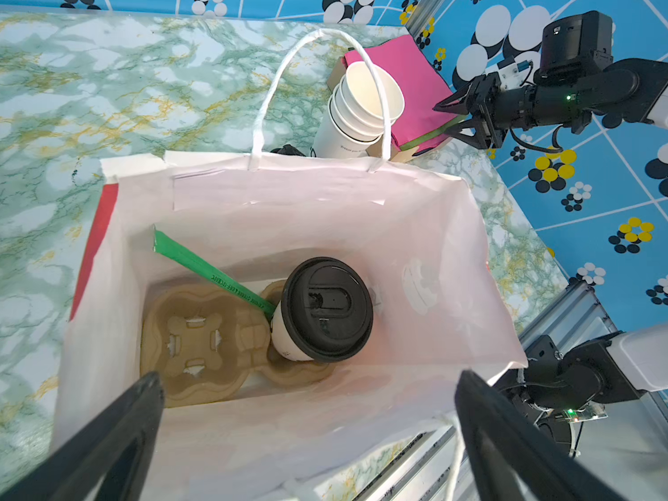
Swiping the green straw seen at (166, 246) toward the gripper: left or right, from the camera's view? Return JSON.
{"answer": "right"}

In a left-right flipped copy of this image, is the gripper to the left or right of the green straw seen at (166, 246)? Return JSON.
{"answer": "left"}

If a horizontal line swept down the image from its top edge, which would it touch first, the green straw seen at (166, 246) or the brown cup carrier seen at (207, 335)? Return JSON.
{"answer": "the green straw"}

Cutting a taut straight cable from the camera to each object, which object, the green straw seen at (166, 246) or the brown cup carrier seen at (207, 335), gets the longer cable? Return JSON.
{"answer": "the brown cup carrier"}

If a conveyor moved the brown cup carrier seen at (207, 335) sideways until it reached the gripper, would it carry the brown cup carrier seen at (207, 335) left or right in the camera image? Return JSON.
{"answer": "right"}

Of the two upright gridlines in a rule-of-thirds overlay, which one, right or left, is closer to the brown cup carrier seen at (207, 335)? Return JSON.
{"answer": "left"}

